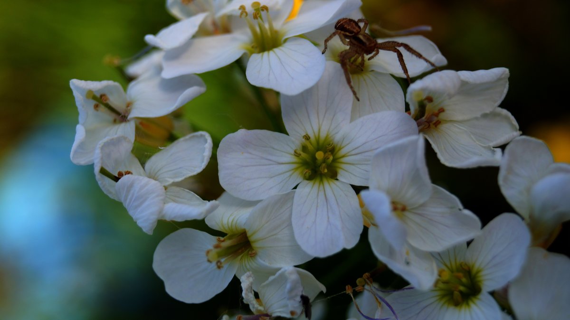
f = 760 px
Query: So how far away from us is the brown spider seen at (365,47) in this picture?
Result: 6.3cm
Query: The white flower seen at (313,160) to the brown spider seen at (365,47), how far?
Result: 1.0cm
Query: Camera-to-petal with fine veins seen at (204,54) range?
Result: 6.9cm
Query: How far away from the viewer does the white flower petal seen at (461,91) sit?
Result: 6.4cm
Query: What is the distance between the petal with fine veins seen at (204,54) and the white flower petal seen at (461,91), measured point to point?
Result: 2.3cm
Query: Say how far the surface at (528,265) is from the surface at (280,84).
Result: 2.4cm
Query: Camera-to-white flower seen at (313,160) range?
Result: 6.3cm
